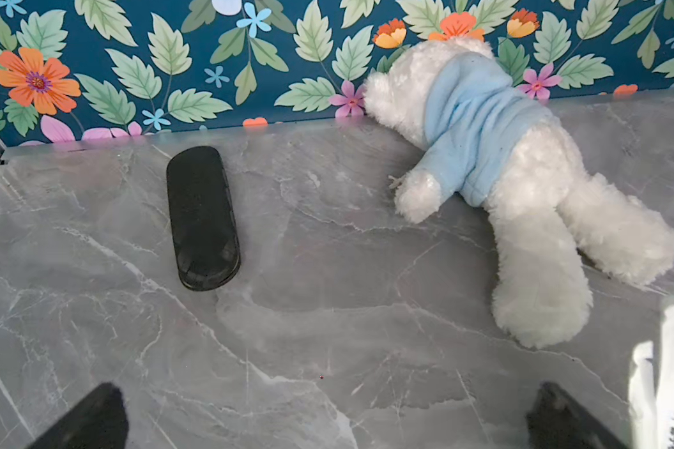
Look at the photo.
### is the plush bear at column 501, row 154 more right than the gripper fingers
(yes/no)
yes

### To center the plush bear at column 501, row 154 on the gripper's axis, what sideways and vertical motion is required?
right 147 millimeters, down 76 millimeters

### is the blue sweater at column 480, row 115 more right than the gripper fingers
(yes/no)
yes

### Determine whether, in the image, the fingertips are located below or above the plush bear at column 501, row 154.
below

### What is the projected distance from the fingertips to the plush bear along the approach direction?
274 millimeters

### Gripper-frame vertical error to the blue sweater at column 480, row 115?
down 53 millimeters

